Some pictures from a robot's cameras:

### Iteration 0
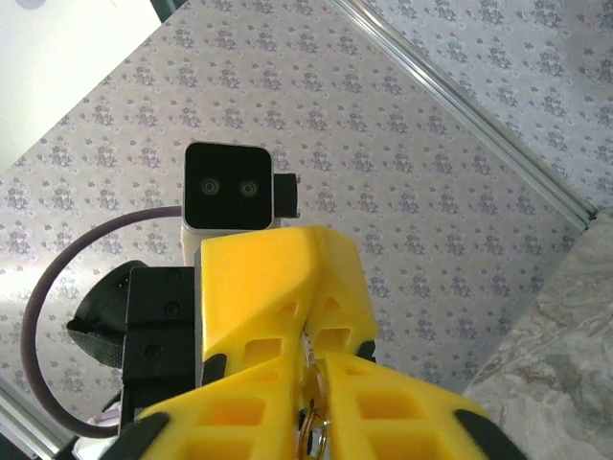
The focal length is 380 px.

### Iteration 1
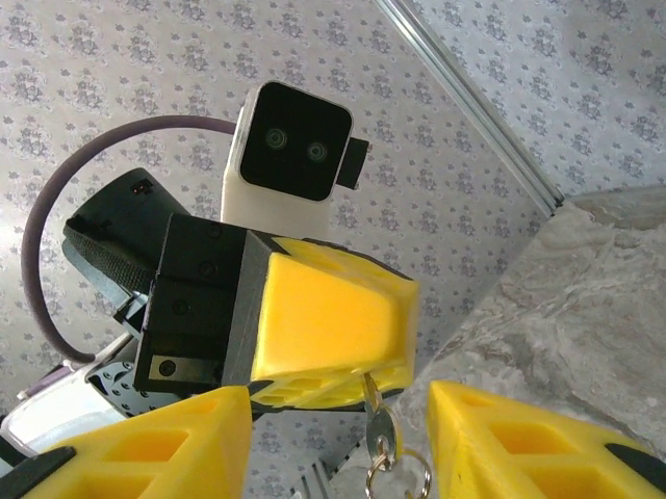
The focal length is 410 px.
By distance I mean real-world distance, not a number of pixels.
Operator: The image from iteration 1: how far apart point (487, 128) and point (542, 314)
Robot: 41.1 cm
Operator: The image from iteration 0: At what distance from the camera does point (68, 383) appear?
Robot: 69.8 cm

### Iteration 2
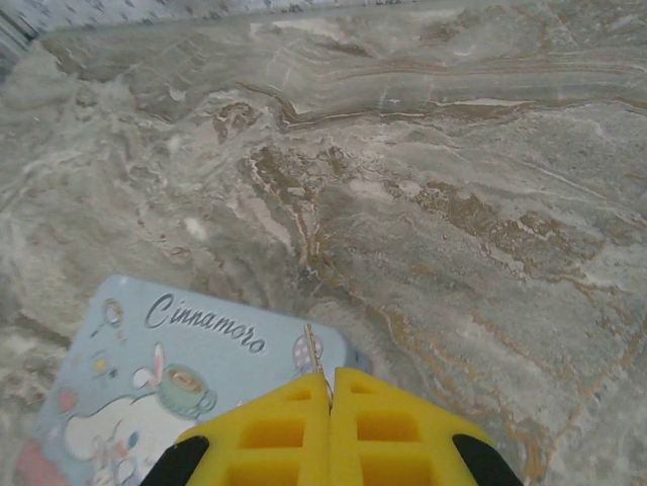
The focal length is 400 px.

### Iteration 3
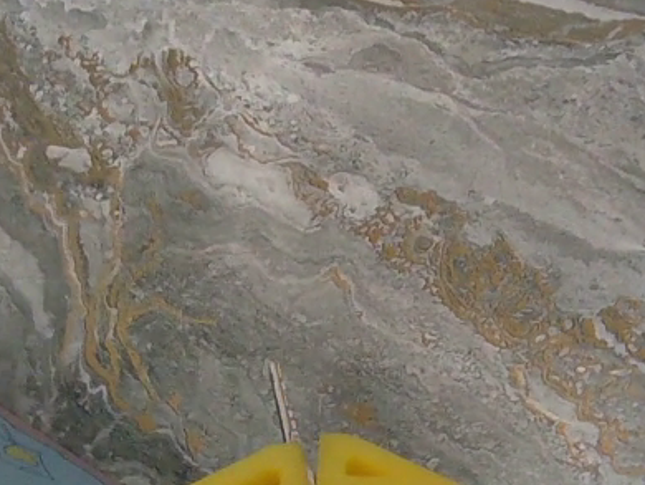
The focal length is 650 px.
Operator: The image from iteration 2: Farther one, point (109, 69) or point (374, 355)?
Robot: point (109, 69)
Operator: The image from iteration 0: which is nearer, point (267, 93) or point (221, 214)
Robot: point (221, 214)
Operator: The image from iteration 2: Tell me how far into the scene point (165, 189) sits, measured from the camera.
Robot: 38.0 cm
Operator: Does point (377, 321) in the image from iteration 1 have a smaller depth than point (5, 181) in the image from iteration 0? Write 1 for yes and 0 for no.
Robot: 1
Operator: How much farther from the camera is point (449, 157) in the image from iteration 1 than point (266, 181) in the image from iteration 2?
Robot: 49.0 cm
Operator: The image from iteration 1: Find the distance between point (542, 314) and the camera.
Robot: 63.1 cm
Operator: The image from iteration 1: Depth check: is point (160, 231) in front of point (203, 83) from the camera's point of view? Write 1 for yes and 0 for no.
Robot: 1
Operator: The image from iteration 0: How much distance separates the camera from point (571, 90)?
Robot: 61.4 cm
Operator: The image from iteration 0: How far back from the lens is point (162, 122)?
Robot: 76.3 cm
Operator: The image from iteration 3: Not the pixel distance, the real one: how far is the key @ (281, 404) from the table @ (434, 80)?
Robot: 11.2 cm
